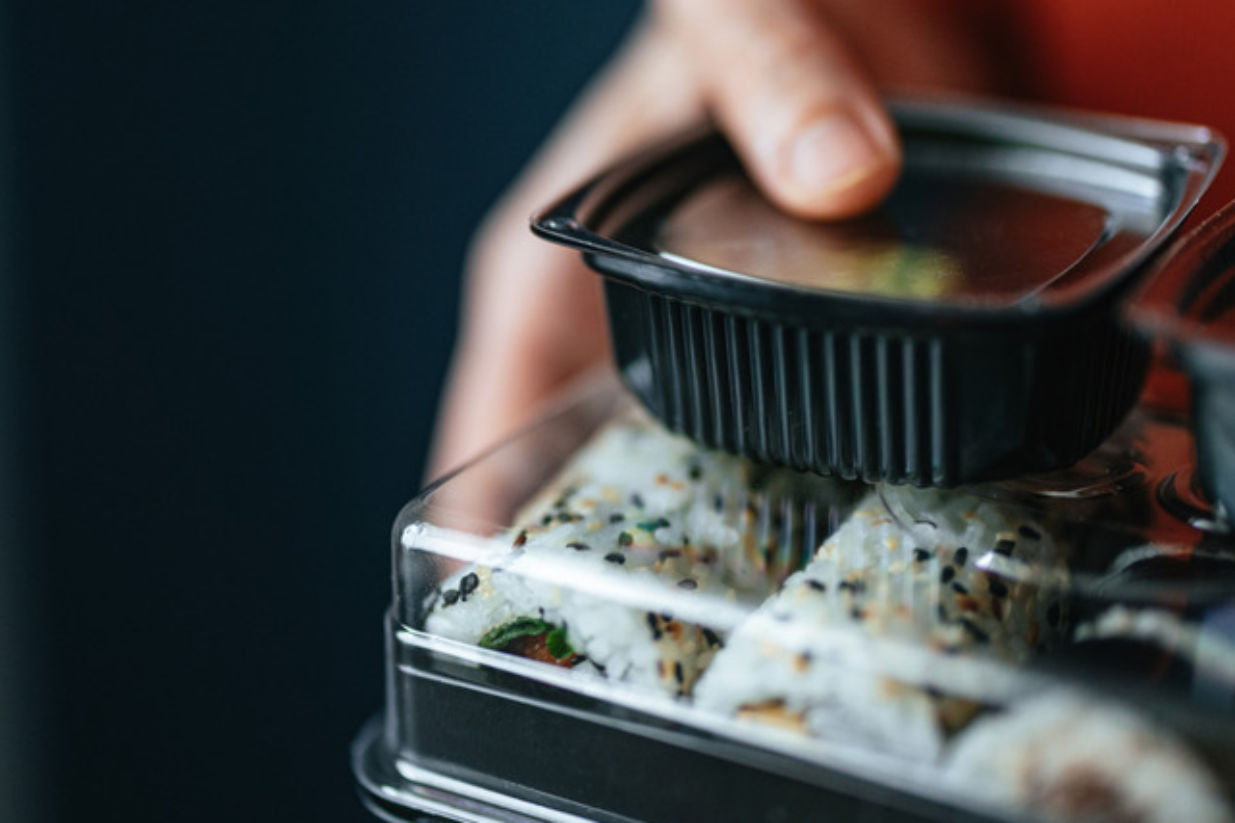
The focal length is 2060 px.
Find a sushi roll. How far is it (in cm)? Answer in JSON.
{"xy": [638, 550], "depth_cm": 23.6}
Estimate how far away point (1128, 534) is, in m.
0.23
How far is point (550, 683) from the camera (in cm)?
22.7
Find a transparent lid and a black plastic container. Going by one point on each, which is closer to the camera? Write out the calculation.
Transparent lid: pixel (927, 234), depth ≈ 25.0 cm
Black plastic container: pixel (893, 293), depth ≈ 22.7 cm
Depths: 22.7 < 25.0
Closer: black plastic container
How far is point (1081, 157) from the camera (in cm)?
26.4
